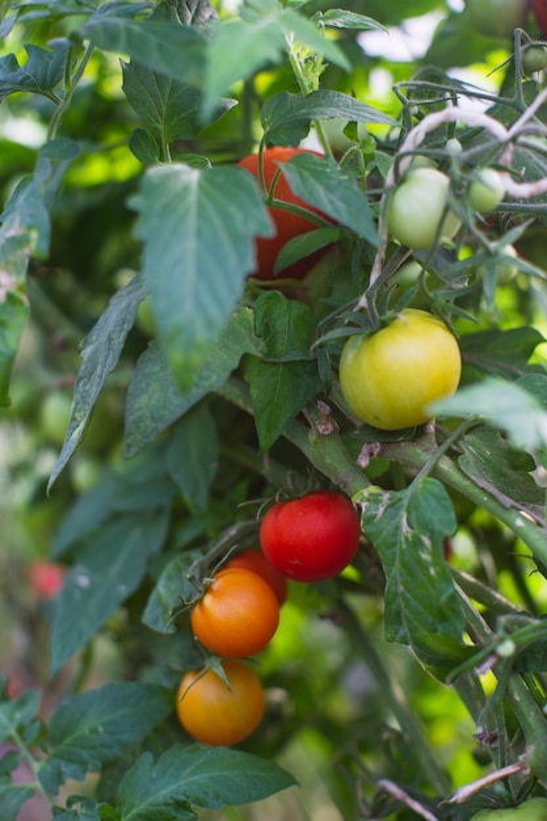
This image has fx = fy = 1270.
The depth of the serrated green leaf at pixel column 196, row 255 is 52.9 cm.
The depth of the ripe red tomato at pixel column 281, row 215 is 69.8 cm.
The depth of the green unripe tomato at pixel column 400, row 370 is 58.1 cm.
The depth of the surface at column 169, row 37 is 55.9 cm.
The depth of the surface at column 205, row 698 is 72.6 cm.
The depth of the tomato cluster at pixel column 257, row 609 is 67.8 cm.
